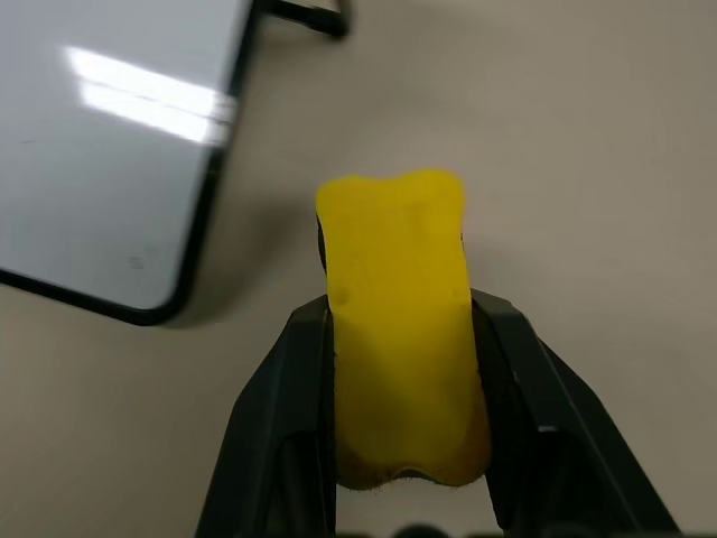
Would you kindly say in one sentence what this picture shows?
The picture shows a yellow block-like object held between the black fingers of a gripper, with part of a black-framed glossy panel nearby.
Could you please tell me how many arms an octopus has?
An octopus has eight arms.
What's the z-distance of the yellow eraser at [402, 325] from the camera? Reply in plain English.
Roughly 8.4 cm.
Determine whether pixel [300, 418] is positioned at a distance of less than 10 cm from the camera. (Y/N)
Y.
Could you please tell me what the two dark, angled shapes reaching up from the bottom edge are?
The gripper's fingers
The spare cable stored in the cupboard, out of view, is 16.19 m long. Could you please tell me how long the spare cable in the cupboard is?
16.19 m
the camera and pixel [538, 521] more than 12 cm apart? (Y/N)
N.
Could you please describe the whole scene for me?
A black gripper is holding a yellow, block-shaped object with a soft-looking surface above a plain beige surface. At the upper left is part of a glossy white or grey panel with a black frame and rounded corner, reflecting a bright light. The background is slightly blurred.
